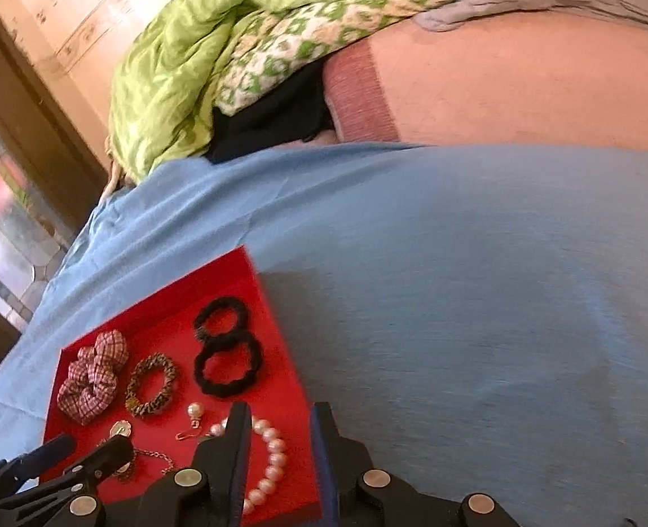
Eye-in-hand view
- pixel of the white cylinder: White cylinder not found
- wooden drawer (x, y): No wooden drawer visible
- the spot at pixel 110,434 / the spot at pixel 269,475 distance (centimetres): 16.1
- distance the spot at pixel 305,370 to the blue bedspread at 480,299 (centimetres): 13.5
